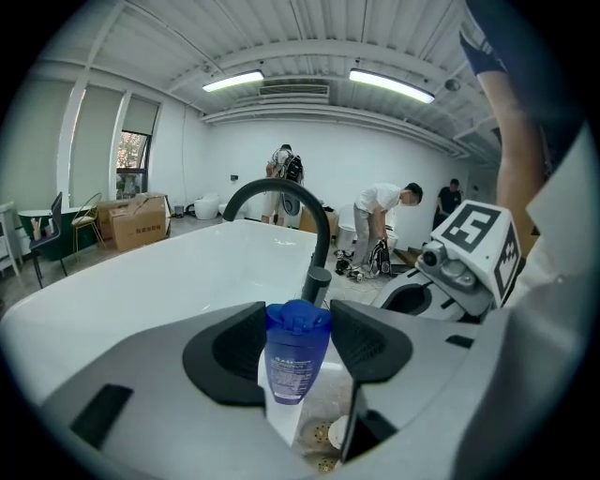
Which object lies further away from the lens, the point at (227, 186) or the point at (272, 269)? Reply in plain English.
Of the two, the point at (227, 186) and the point at (272, 269), the farther is the point at (227, 186).
Tell me which of the point at (292, 117) and the point at (254, 147) is more distant from the lens. Reply in plain English.
Of the pair the point at (292, 117) and the point at (254, 147), the one farther out is the point at (254, 147).
what depth is the point at (347, 241) at
Reply in plain English.
The distance from the camera to the point at (347, 241) is 2.40m.
What is the distance between the camera and the point at (348, 156)? Reply in plain English.
The z-distance from the camera to the point at (348, 156) is 2.54m.
